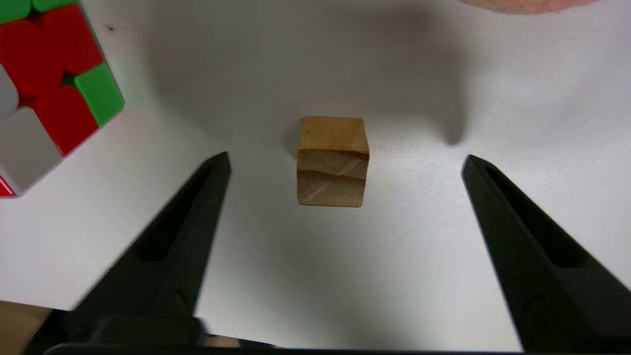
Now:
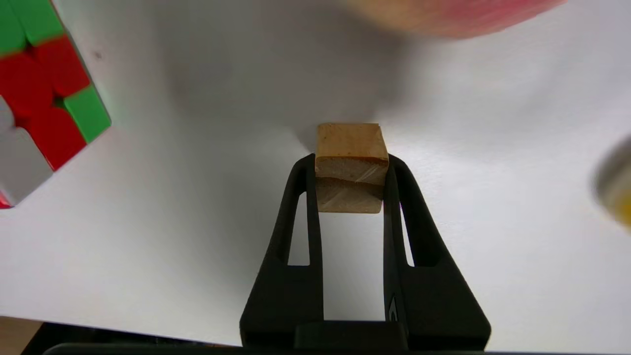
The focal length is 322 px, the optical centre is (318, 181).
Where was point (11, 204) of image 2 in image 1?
[15, 193]
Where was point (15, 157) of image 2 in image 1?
[19, 141]
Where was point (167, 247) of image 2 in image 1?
hidden
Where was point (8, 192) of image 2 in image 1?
[11, 179]
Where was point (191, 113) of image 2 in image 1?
[213, 96]
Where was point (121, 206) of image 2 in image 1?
[132, 197]
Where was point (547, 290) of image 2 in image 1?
hidden
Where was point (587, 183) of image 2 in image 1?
out of view
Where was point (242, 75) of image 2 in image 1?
[272, 54]
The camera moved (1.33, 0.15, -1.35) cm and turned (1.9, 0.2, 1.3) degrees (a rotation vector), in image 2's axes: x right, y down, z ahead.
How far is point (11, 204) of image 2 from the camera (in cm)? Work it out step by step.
Match in image 1: (15, 193)
Lens distortion: small
Corrected for the turn = (15, 193) rotated by (-1.9, -0.2, -1.3) degrees = (13, 211)
Shift in y = 211 - 204 = 7 px, too small to triangulate
Depth ~ 9.7 cm
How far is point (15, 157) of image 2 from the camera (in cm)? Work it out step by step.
Match in image 1: (19, 141)
Lens distortion: small
Corrected for the turn = (19, 141) rotated by (-1.9, -0.2, -1.3) degrees = (17, 158)
Shift in x = 17 - 15 = 2 px, too small to triangulate
Depth ~ 9.8 cm
